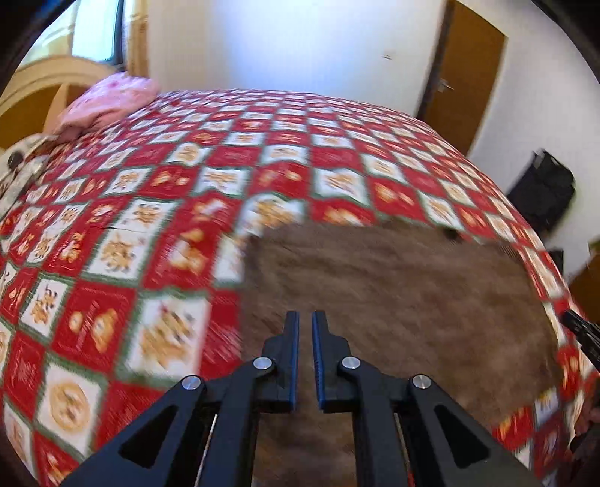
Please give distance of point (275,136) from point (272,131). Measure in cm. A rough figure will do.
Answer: Approximately 3cm.
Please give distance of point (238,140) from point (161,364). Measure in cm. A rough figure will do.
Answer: Approximately 45cm.
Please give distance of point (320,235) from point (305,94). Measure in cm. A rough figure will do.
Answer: Approximately 110cm.
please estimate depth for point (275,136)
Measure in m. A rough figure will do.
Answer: The camera is 0.46m from point (275,136).
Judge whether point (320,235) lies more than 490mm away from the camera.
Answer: no
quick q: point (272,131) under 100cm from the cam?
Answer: yes
